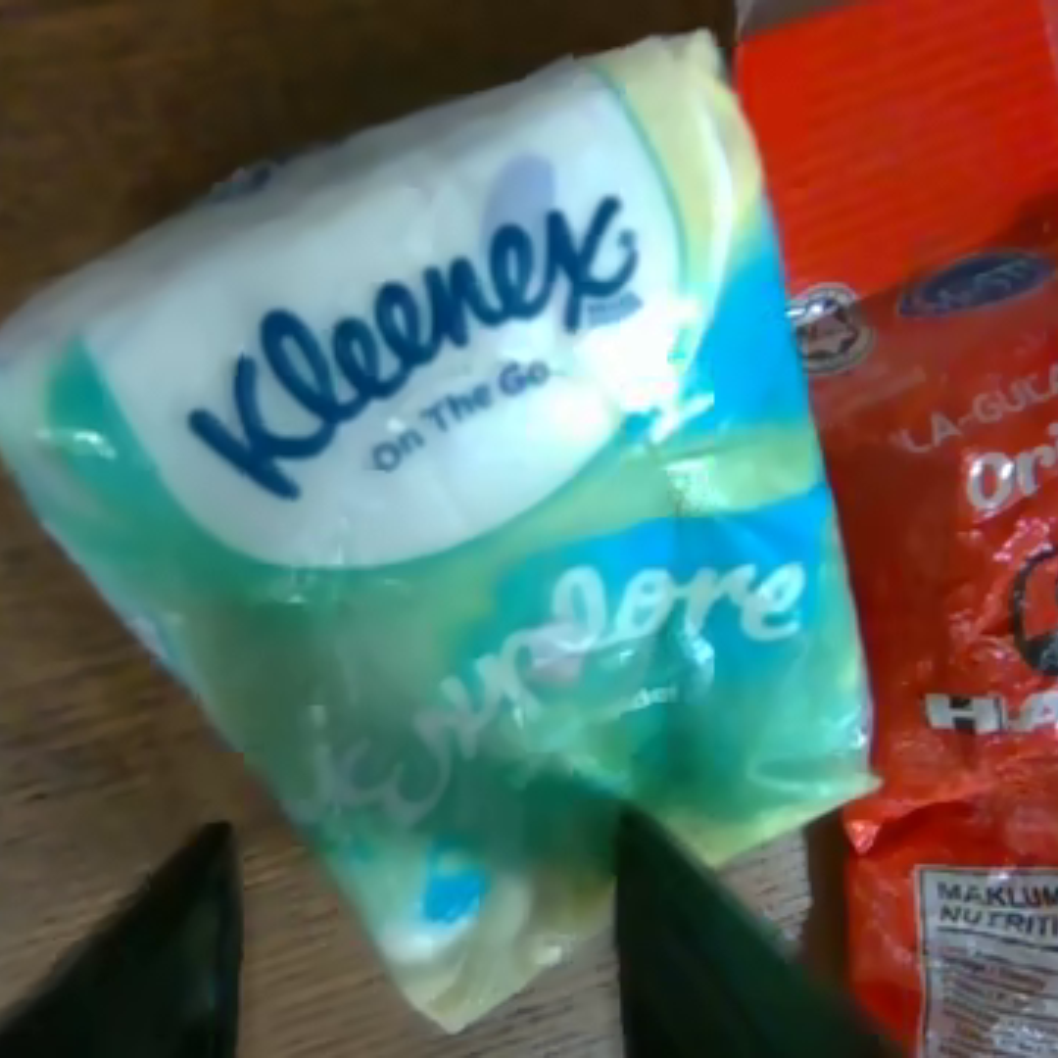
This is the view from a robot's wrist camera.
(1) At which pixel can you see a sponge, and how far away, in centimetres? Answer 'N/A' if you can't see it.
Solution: N/A
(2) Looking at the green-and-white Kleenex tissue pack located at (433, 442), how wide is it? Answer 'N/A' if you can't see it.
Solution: around 5.2 cm
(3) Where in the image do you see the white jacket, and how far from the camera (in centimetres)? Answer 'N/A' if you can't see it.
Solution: N/A
